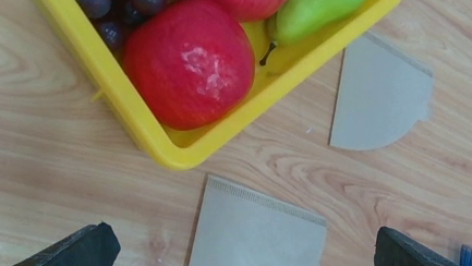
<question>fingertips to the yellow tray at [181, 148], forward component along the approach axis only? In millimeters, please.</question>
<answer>approximately 99 mm</answer>
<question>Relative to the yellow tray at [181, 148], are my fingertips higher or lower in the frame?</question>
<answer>lower</answer>
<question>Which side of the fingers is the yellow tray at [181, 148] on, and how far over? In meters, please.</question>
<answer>left by 0.033 m</answer>
